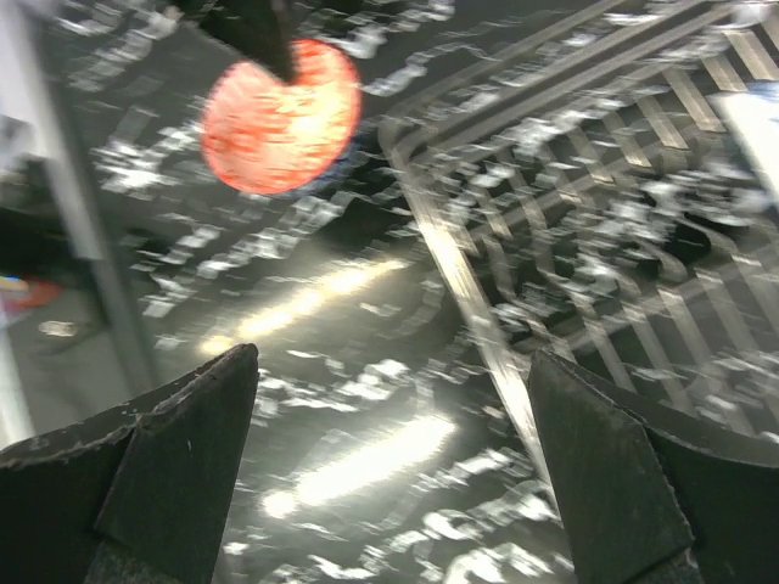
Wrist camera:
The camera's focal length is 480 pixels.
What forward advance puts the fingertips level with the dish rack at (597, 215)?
approx. 22.6cm
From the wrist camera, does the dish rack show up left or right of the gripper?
right
